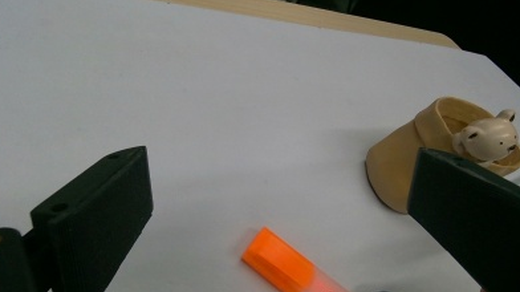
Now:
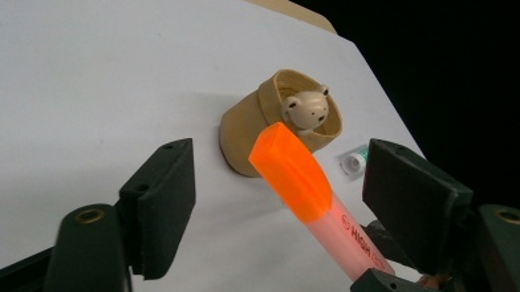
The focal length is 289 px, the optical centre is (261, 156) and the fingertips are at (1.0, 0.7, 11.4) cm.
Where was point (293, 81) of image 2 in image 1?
[450, 108]
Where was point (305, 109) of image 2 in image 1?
[490, 139]
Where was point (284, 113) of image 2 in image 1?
[457, 145]
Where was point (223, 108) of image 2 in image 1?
[368, 142]
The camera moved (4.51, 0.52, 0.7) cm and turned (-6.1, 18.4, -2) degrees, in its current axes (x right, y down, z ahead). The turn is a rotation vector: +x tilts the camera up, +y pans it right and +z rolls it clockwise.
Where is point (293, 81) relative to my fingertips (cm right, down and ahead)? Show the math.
Same point in image 1: (450, 108)
Lens distortion: small
Without the rotation = (450, 108) rotated by (6.1, -18.4, 2) degrees = (341, 89)
Disparity in x = 341 - 293 = 48 px
Pixels from centre = 341 - 261 = 80 px
Depth = (focal length · move right - pixels from centre · move ahead) / disparity = (289 · 4.51 - 80 · 0.7) / 48 = (1303.39 - 56) / 48 = 1247.39 / 48 = 26.0 cm
Right of the camera = (x - centre x) · depth / focal length = (293 - 261) · 26.0 / 289 = 2.9 cm
Down from the camera = (y - centre y) · depth / focal length = (81 - 156) · 26.0 / 289 = -6.7 cm
Offset = (right, down, depth) - fingertips = (2.9, -6.7, 26.0) - (1.0, 0.7, 11.4) = (1.9, -7.4, 14.6) cm
Between the fingers? no
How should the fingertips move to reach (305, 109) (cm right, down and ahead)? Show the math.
Same point in image 1: (490, 139)
Lens distortion: small
Without the rotation = (490, 139) rotated by (6.1, -18.4, 2) degrees = (368, 118)
Disparity in x = 368 - 305 = 63 px
Pixels from centre = 368 - 261 = 107 px
Depth = (focal length · move right - pixels from centre · move ahead) / disparity = (289 · 4.51 - 107 · 0.7) / 63 = (1303.39 - 74.9) / 63 = 1228.49 / 63 = 19.5 cm
Right of the camera = (x - centre x) · depth / focal length = (305 - 261) · 19.5 / 289 = 3.0 cm
Down from the camera = (y - centre y) · depth / focal length = (109 - 156) · 19.5 / 289 = -3.2 cm
Offset = (right, down, depth) - fingertips = (3.0, -3.2, 19.5) - (1.0, 0.7, 11.4) = (2.0, -3.9, 8.1) cm
Between the fingers? no
